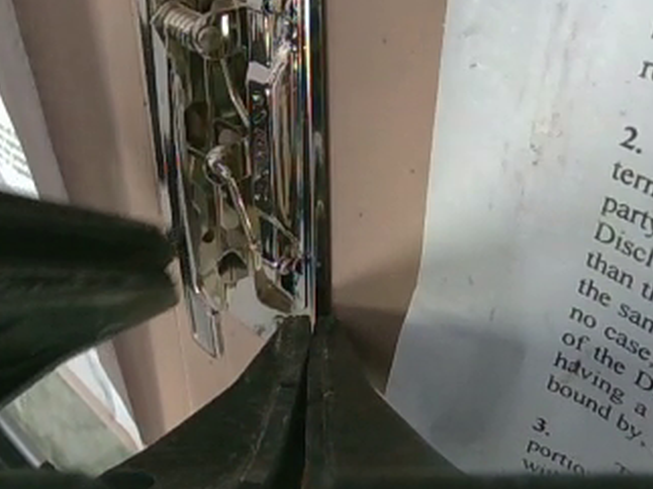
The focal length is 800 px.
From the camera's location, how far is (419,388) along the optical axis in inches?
5.29

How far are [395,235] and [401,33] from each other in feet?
0.105

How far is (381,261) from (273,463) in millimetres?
54

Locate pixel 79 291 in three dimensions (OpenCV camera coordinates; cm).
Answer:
(-4.8, 0.9, 15.5)

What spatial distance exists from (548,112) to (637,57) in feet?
0.044

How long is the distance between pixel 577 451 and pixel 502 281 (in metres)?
0.027

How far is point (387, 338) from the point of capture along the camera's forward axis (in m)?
0.136

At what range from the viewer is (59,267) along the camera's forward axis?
0.149 m

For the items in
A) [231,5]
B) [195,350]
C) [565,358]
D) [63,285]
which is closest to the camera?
[565,358]

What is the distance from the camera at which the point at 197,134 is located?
0.151m

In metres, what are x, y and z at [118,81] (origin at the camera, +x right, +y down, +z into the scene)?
(-0.045, -0.035, 0.171)

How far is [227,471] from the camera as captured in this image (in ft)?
0.256

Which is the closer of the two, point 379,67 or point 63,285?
point 379,67

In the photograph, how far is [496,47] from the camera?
96mm

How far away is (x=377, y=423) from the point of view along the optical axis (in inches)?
3.64

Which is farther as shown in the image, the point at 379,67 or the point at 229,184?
the point at 229,184

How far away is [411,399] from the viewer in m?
0.138

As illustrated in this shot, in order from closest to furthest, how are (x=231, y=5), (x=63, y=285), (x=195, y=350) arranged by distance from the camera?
(x=231, y=5), (x=63, y=285), (x=195, y=350)

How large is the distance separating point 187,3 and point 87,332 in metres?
0.075

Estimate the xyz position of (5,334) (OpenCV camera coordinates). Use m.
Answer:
(-0.063, 0.018, 0.156)

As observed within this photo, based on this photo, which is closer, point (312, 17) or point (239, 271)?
point (312, 17)

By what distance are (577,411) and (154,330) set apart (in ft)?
0.428

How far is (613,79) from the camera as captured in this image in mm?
86
